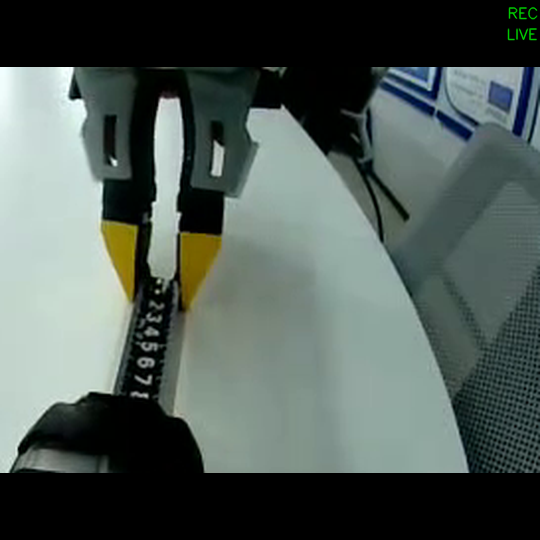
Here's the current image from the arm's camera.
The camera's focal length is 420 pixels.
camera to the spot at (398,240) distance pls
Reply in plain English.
The picture puts the spot at (398,240) at a depth of 14.8 inches.
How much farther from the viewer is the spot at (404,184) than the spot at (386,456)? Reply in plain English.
From the camera, the spot at (404,184) is more distant than the spot at (386,456) by 84.5 inches.
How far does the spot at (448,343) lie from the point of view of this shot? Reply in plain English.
Looking through the camera, the spot at (448,343) is about 12.2 inches away.
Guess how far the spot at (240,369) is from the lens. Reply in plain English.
The spot at (240,369) is at a depth of 8.2 inches.
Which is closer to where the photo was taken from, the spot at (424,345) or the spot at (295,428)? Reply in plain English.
For the spot at (424,345) versus the spot at (295,428), closer to the camera is the spot at (295,428).
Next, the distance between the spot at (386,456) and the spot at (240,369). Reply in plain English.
The Euclidean distance from the spot at (386,456) to the spot at (240,369) measures 3.5 inches.
